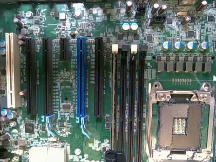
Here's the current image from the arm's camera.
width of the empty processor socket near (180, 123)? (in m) around 0.048 m
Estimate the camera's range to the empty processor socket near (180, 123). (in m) around 0.214 m
